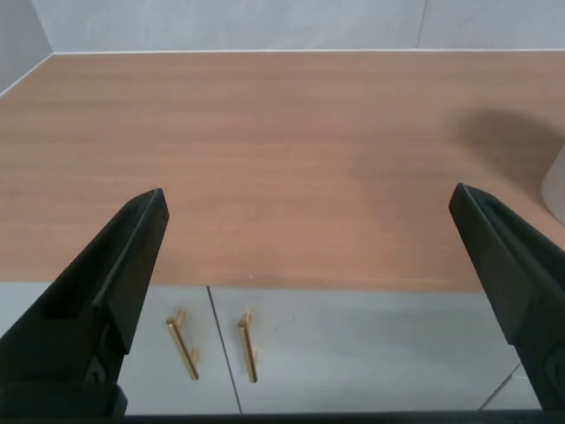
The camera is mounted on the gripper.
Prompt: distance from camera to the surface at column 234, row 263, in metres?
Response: It's 0.394 m away.

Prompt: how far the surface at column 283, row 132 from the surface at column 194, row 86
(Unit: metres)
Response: 0.238 m

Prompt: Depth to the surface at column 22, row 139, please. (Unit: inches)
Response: The depth is 23.1 in.

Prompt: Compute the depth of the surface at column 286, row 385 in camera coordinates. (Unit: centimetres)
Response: The depth is 61.2 cm.

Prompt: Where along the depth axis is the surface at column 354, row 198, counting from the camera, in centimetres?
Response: I'd estimate 47.2 cm.

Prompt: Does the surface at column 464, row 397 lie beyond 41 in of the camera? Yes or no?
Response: no

